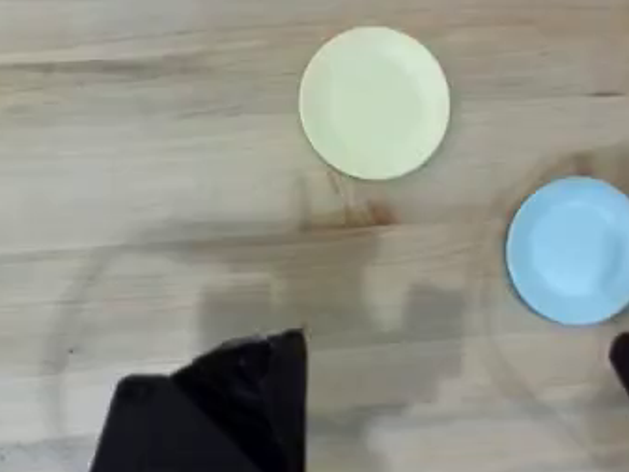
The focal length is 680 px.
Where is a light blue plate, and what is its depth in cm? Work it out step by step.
Location: (579, 247)
Edges: (577, 178), (577, 323)
Size in pixels = 323 - 178 = 145 px
Real size ≈ 11.3 cm
Depth = focal length * real size / size in pixels = 680 * 11.3 / 145 = 53.0 cm
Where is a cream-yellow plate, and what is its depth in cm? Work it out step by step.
Location: (376, 86)
Edges: (374, 27), (374, 178)
Size in pixels = 178 - 27 = 151 px
Real size ≈ 11.3 cm
Depth = focal length * real size / size in pixels = 680 * 11.3 / 151 = 50.9 cm
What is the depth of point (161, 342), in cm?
50.9
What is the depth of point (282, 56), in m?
0.512
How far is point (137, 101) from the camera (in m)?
0.504
